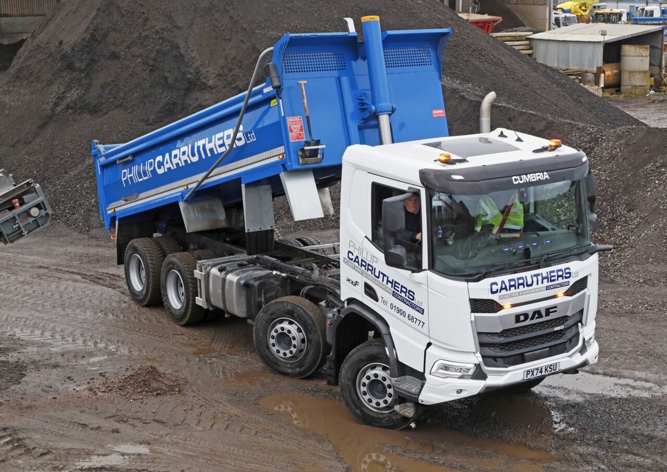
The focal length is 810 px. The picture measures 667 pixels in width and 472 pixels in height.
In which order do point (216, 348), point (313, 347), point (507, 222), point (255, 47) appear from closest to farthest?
point (507, 222), point (313, 347), point (216, 348), point (255, 47)

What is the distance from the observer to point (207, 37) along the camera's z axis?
21.2 metres

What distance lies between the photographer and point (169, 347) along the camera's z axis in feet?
31.7

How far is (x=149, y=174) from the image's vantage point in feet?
34.9

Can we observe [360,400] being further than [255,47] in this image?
No

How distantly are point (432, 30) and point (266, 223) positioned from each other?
2.89 m

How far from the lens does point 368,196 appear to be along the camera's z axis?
7.02 meters

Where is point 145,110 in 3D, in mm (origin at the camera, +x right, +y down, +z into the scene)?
(-4785, -3197, 20625)

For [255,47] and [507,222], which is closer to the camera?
[507,222]

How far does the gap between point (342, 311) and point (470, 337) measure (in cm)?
153

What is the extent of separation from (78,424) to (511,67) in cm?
1781

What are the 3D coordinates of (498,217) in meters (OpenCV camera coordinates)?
(1.31, -0.15, 6.43)

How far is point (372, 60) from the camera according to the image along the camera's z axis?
27.0 ft

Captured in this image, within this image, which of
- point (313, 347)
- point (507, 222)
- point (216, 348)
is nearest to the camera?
point (507, 222)

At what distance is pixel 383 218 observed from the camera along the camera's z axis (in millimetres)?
6410

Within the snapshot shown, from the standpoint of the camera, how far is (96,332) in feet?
33.6

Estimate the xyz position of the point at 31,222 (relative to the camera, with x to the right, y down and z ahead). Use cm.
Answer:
(-389, -18, 1041)

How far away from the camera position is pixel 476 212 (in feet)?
20.8

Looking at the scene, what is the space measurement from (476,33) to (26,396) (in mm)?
18999

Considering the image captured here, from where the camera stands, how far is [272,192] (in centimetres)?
934

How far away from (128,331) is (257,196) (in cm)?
267

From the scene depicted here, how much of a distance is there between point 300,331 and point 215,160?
7.59 ft

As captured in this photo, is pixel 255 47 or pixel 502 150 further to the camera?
pixel 255 47
